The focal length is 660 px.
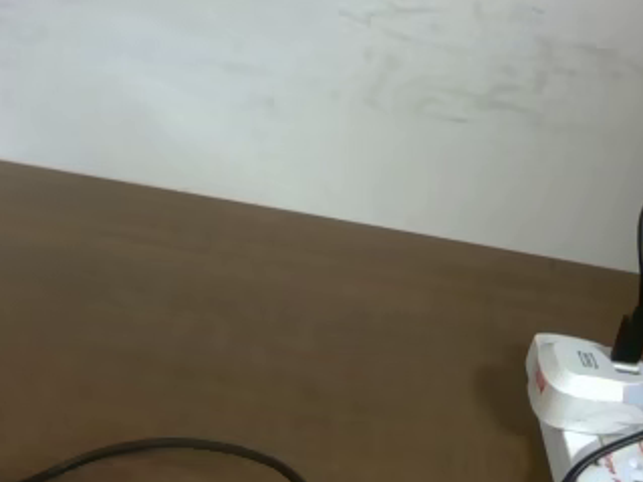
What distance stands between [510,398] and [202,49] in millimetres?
393

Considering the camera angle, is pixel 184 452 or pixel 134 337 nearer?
pixel 184 452

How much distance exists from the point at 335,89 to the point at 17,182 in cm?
30.2

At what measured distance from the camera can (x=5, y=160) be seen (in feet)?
2.13

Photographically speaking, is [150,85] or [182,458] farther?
[150,85]

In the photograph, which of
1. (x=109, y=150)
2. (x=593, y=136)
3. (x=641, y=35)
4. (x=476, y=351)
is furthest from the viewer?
(x=109, y=150)

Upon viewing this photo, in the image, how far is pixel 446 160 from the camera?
0.61 metres

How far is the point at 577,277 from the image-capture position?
600mm

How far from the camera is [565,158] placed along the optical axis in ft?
1.95

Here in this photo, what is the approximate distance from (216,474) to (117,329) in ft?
0.46

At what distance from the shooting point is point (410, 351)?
0.45 metres

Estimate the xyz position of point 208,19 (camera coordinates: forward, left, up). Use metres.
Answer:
(0.579, 0.097, 0.191)

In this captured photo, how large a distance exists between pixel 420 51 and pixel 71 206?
33.2 centimetres

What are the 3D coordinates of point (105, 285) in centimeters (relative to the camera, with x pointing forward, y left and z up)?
(46.8, 15.4, -3.2)

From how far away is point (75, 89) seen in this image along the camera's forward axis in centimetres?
61.5

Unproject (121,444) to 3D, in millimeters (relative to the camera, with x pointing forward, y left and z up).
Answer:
(328, 101, -104)

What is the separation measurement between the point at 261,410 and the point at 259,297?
4.99 inches

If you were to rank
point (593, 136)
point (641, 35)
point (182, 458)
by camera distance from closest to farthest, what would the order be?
point (182, 458), point (641, 35), point (593, 136)

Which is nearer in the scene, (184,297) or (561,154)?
(184,297)

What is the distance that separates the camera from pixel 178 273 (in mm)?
499

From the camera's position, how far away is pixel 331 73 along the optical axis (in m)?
0.59

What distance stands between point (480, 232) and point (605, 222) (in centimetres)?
11.7

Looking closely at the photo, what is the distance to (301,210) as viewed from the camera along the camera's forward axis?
2.098ft
